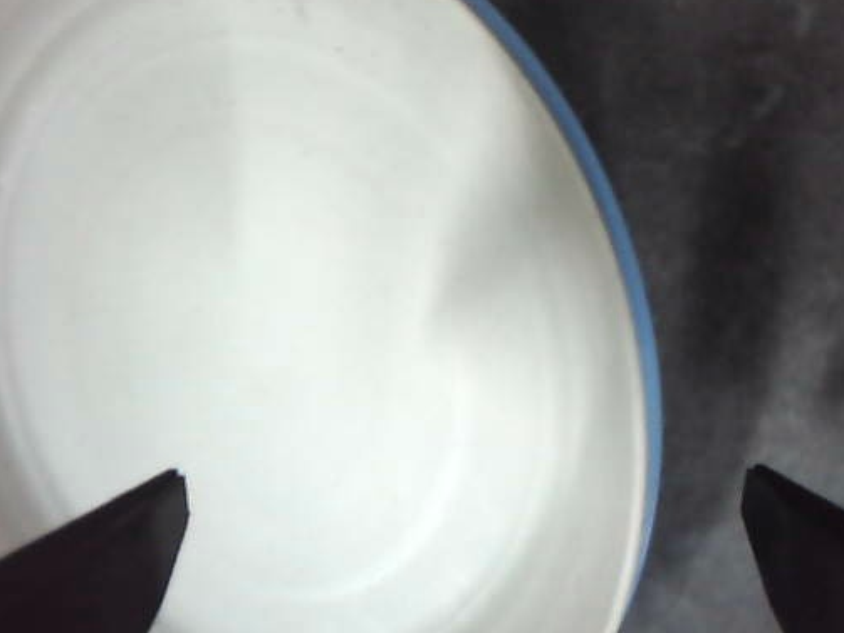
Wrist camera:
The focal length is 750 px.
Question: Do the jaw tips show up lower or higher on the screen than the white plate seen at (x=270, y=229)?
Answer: In the image, the jaw tips appear lower than the white plate seen at (x=270, y=229).

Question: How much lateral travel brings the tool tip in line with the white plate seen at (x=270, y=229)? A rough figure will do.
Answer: 47 millimeters to the left to line up with the white plate.

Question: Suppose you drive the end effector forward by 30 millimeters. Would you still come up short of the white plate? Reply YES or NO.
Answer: YES.

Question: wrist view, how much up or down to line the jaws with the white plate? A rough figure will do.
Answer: Roughly 25 millimeters up.

